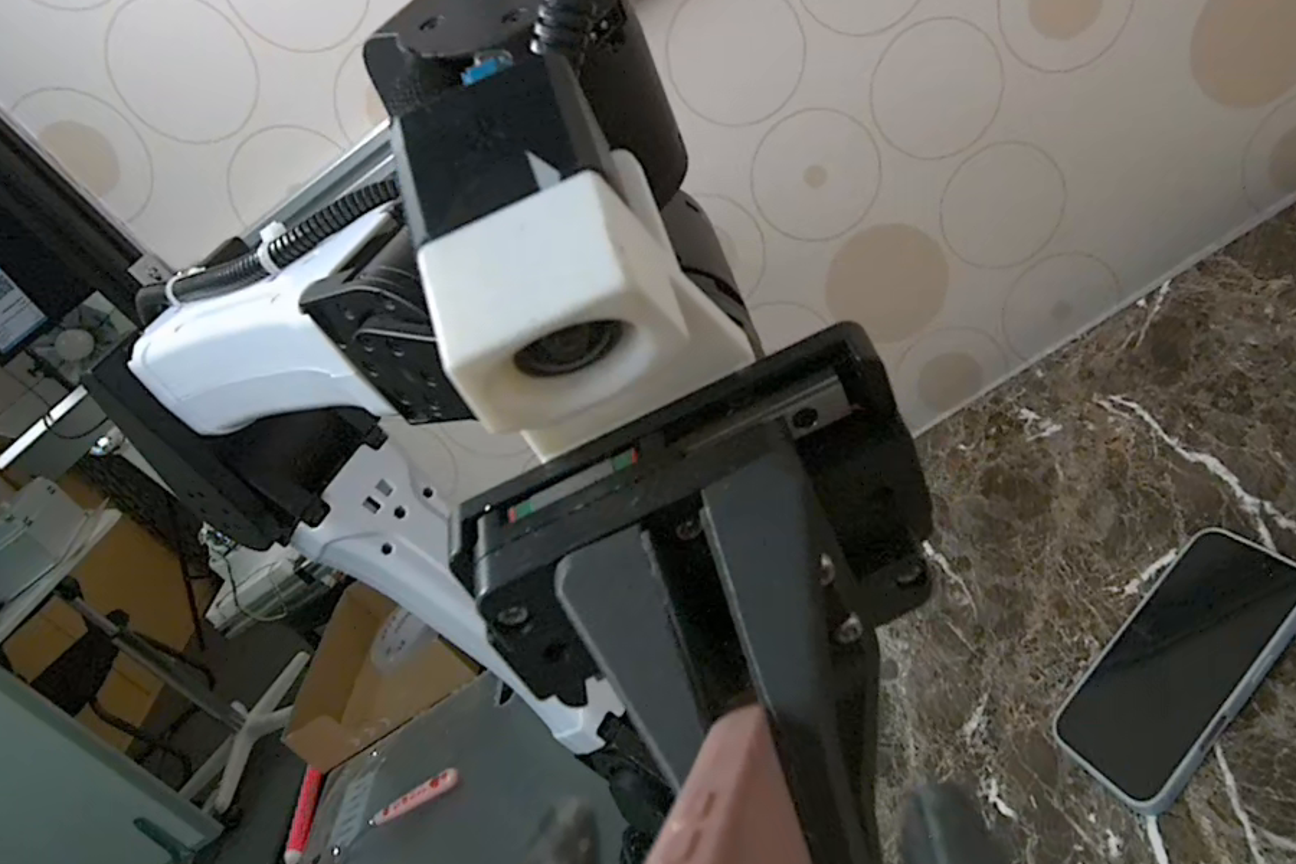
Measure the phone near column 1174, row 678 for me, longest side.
5.9in
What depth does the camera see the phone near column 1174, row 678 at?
20.4in
